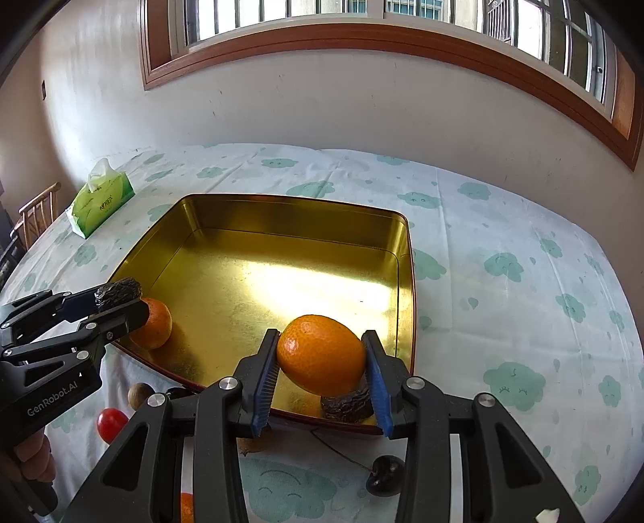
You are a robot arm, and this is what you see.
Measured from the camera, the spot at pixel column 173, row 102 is 56.1 cm away.
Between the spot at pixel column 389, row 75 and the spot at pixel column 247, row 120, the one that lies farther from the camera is the spot at pixel column 247, row 120.
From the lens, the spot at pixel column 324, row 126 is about 51.6 cm away.
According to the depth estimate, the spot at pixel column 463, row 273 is 22.5 cm from the camera.
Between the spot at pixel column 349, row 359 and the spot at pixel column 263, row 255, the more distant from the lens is the spot at pixel column 263, row 255.
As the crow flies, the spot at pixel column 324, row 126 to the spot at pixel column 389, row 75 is 19.9 cm.
